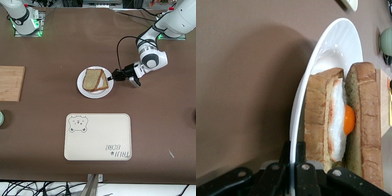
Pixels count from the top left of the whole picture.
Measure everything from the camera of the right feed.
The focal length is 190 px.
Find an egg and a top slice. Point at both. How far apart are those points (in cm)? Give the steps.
Egg: pixel (348, 120), depth: about 19.9 cm
Top slice: pixel (369, 122), depth: about 18.6 cm
Gap in the image plane: about 1.8 cm
Depth gap = 19.9 - 18.6 = 1.3 cm
Distance = sqrt(gap in the image plane^2 + depth gap^2) = sqrt(1.8^2 + 1.3^2) = 2.2 cm
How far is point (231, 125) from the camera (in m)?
0.134
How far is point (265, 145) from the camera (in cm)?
16.4
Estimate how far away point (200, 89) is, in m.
0.115
